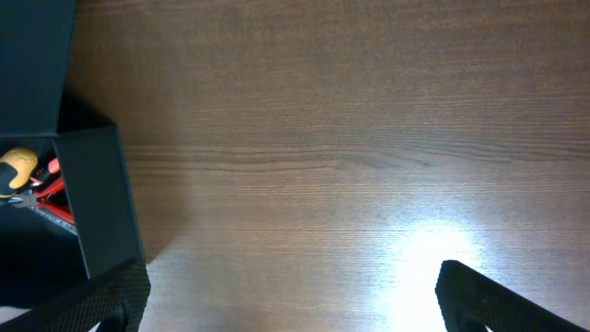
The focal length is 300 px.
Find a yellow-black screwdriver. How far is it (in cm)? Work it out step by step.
Pixel: (19, 160)
Edges: (18, 148), (18, 188)
Apparent size = 188 - 148 = 40 px
Physical size: about 4.5 cm
Depth = focal length * physical size / apparent size = 300 * 4.5 / 40 = 33.8 cm
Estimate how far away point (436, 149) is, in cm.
31.1
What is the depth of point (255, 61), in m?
0.304
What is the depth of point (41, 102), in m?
0.259
